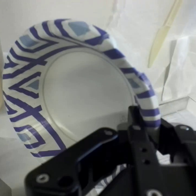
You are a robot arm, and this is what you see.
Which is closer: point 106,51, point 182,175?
point 182,175
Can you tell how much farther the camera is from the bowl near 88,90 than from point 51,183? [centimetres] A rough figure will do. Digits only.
11
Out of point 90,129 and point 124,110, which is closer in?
point 124,110
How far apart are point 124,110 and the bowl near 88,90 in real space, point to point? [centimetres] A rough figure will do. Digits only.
4
